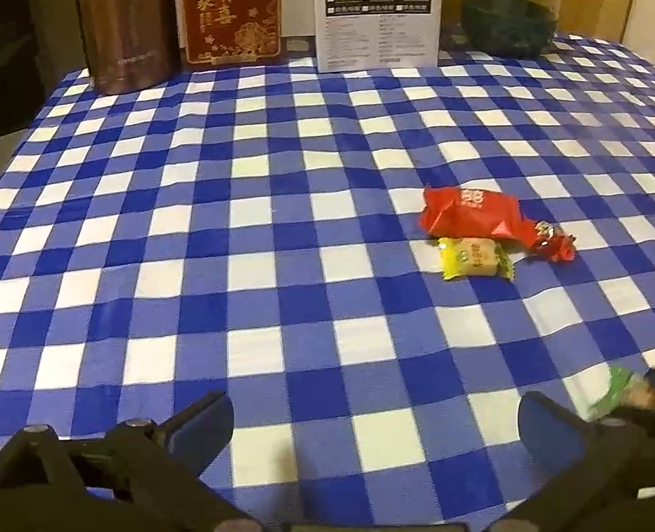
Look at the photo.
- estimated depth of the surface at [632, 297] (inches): 9.7
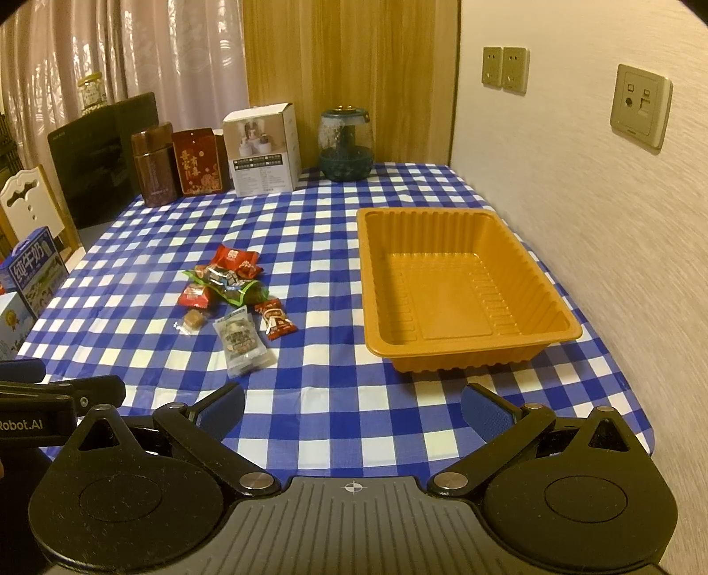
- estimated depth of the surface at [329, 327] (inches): 14.9
